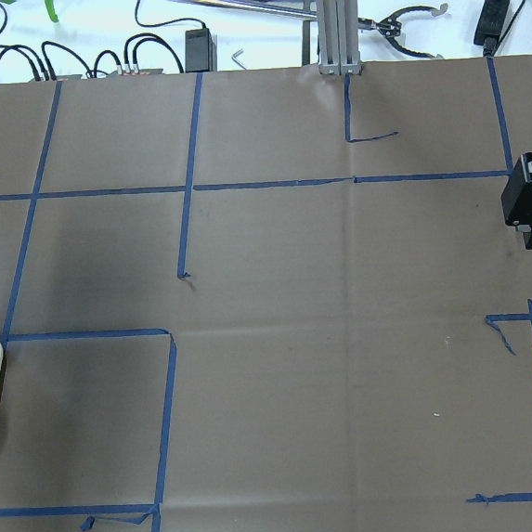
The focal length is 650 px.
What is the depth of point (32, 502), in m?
0.81
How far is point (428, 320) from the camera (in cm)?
87.6
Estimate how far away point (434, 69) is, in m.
1.06
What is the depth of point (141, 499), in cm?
80.1
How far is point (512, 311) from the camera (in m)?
0.88
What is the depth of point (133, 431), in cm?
83.7
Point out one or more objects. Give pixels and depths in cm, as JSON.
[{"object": "black power adapter", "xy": [200, 45], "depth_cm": 121.7}, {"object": "aluminium frame post", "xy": [339, 54], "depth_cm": 103.2}, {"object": "metal grabber tool", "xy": [390, 26], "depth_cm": 121.1}]
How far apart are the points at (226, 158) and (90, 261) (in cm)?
26.1
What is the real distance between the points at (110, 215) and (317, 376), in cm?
41.5
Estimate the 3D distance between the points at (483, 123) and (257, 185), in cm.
36.3
